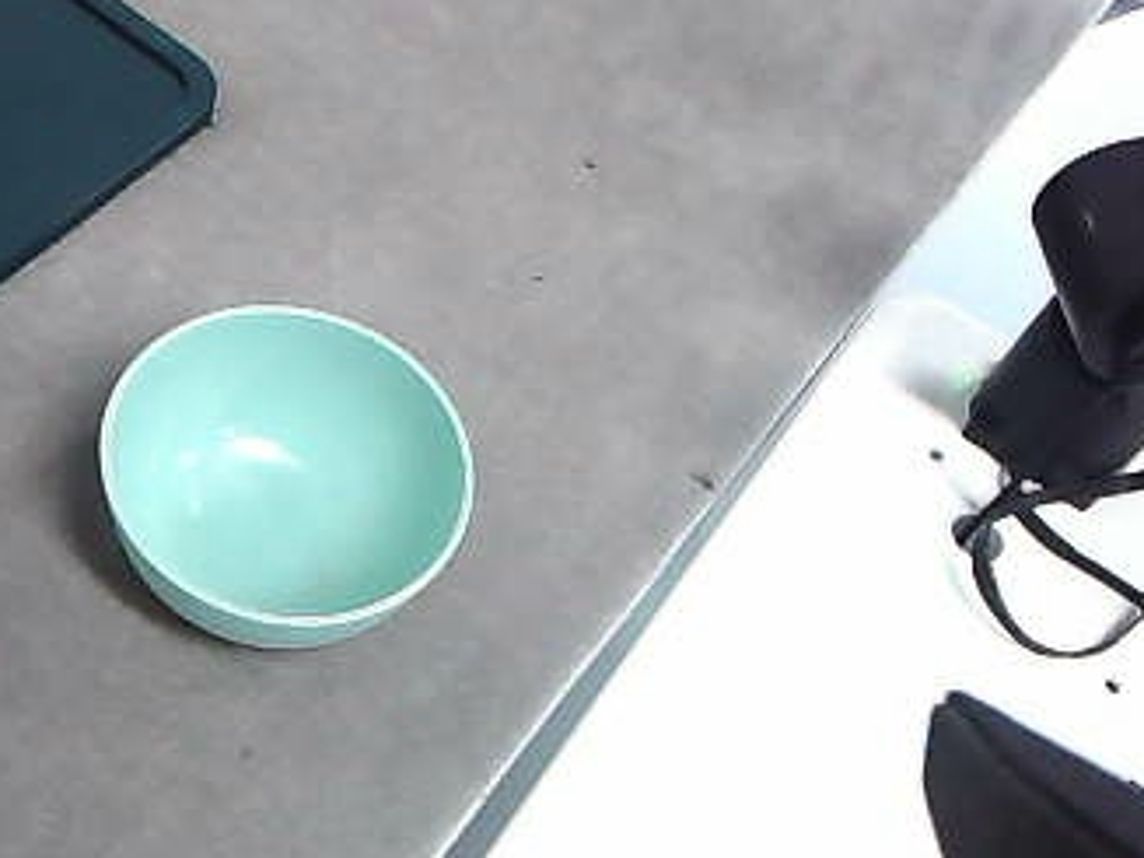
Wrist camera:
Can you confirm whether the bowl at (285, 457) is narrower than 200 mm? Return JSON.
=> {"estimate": true}
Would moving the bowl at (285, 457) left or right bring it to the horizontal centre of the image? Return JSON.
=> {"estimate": "right"}
